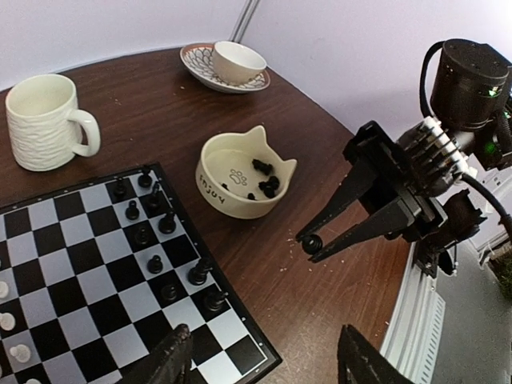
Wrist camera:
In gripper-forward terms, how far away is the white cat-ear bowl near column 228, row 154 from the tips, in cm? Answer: I'd say 33.1 cm.
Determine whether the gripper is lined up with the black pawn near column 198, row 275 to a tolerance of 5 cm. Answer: No
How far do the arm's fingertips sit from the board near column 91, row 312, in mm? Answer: Distance is 191 mm.
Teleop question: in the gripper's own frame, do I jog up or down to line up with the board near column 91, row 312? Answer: The gripper should go down.
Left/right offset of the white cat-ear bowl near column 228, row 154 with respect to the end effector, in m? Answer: About 0.057 m left, I think.
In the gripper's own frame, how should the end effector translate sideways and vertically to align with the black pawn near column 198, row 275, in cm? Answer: Shift 6.6 cm left and 8.5 cm down.
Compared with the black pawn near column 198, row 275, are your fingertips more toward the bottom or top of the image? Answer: The fingertips are nearer the bottom of the image than the black pawn near column 198, row 275.
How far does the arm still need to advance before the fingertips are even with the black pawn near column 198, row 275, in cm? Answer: About 13.5 cm along the axis.
